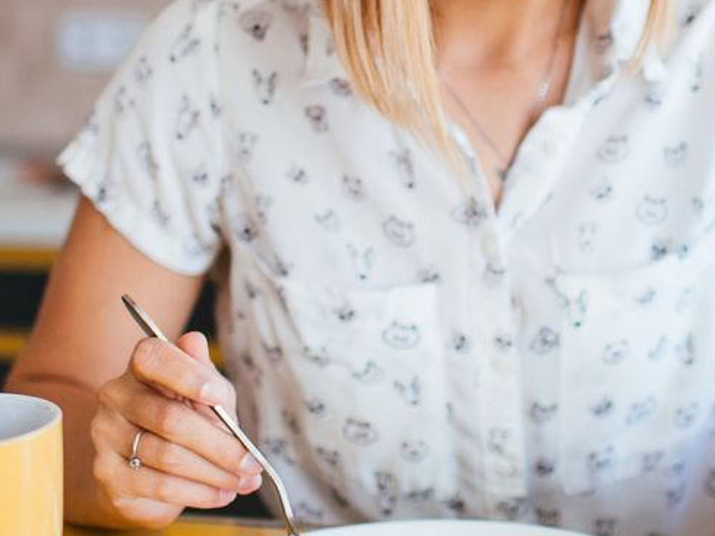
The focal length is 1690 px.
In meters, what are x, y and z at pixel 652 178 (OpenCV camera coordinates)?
(0.23, -0.07, 1.29)

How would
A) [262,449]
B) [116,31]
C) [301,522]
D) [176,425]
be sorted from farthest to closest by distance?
[116,31]
[262,449]
[301,522]
[176,425]

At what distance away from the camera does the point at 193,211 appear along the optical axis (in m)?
1.31

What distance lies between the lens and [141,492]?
972 millimetres

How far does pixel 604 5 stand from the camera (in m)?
1.30

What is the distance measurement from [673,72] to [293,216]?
12.4 inches

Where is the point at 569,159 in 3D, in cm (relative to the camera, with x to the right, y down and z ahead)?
(16, -8, 129)

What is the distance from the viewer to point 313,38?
131 cm

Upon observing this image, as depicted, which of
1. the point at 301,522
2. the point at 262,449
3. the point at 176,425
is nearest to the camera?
the point at 176,425

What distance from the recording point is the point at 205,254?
1.33 metres

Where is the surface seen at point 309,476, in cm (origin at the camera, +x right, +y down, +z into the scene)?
(-4, 16, 135)

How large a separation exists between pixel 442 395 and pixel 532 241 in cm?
14

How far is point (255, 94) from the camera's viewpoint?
1.32 m

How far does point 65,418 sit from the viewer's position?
1185 mm

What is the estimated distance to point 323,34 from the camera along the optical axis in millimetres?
1300

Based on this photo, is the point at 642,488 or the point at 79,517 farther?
the point at 642,488

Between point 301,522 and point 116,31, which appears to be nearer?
point 301,522

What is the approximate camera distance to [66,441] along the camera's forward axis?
1.16m

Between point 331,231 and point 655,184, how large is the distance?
253mm

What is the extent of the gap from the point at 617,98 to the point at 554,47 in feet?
0.23

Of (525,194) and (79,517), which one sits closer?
(79,517)

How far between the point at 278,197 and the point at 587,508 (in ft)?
1.10

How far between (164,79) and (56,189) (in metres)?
1.36
